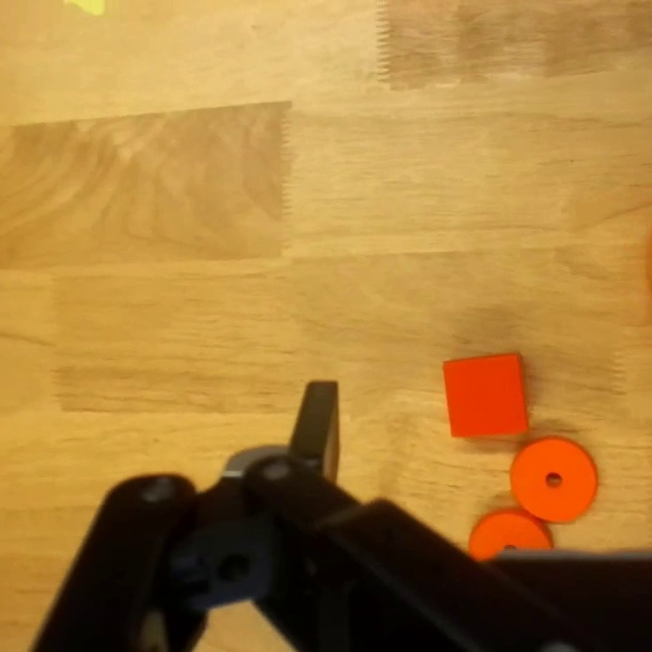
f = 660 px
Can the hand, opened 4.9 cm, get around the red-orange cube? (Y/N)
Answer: Y
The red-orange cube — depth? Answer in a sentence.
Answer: I'd estimate 27.7 cm.
